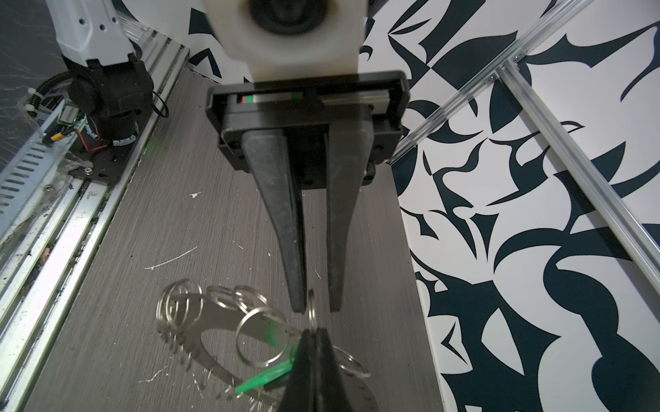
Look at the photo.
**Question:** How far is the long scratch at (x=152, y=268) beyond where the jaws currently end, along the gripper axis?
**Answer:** about 22.3 cm

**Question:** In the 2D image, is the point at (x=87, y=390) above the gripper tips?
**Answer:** no

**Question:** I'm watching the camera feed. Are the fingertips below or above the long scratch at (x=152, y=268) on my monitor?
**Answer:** below

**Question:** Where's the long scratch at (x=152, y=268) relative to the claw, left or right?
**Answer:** left

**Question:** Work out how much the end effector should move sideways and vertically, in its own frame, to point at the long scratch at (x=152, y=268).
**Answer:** 24.9 cm to the left / 15.2 cm down

